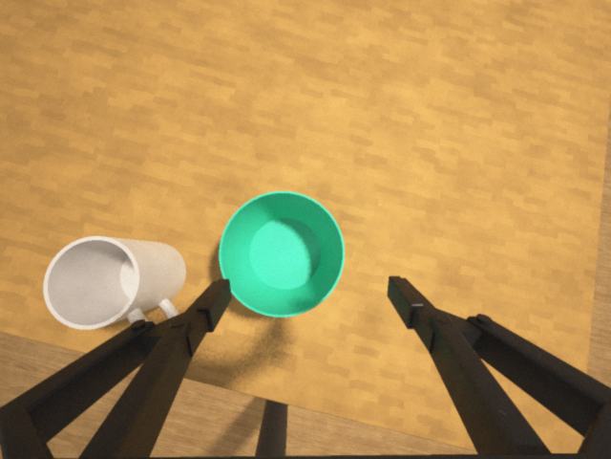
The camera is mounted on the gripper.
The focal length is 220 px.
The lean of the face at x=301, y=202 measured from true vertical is 8°.
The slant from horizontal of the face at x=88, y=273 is 90°.
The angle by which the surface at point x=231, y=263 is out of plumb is 9°.
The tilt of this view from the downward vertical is 7°.
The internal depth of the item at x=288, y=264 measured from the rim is 58 mm.
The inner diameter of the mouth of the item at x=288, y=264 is 106 mm.
